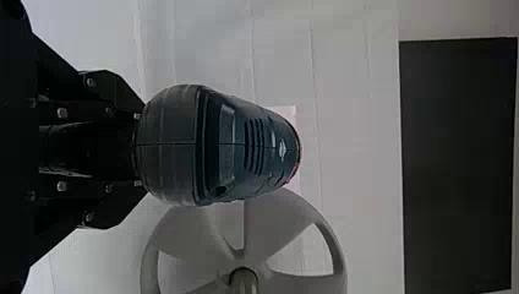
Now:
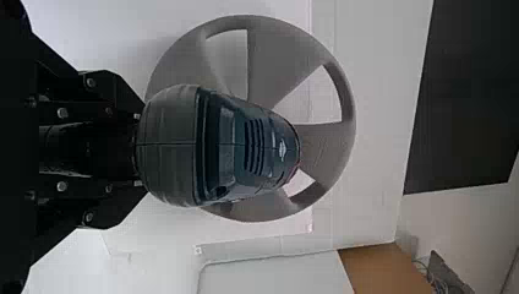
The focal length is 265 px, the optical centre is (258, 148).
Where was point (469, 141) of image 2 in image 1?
[461, 245]
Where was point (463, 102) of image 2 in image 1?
[445, 206]
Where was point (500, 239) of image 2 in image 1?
out of view
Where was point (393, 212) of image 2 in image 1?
out of view
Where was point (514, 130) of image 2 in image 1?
[501, 233]
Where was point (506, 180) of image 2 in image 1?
[509, 287]
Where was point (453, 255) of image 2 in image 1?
out of view
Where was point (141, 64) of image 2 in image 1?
[144, 211]
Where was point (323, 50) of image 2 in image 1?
[311, 212]
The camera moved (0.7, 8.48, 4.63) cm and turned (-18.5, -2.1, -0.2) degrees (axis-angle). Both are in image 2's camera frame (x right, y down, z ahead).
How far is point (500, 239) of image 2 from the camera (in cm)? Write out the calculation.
Same point in image 1: out of view, so can't triangulate
Depth ≈ 152.4 cm
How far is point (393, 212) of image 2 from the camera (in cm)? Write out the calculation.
Same point in image 1: out of view, so can't triangulate
Depth ≈ 126.7 cm
